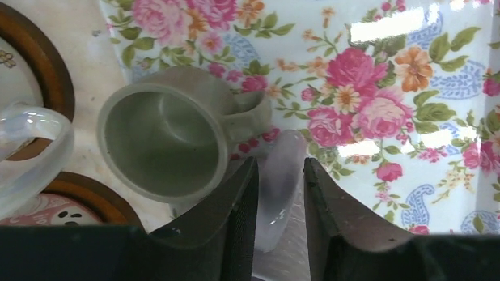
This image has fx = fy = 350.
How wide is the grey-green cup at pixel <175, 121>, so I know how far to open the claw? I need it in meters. roughly 0.06 meters
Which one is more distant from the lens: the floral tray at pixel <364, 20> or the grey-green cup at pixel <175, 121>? the grey-green cup
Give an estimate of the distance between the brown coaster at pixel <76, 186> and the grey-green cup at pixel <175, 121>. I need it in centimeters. roughly 10 centimeters
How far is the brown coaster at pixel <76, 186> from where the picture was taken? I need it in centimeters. roughly 25 centimeters
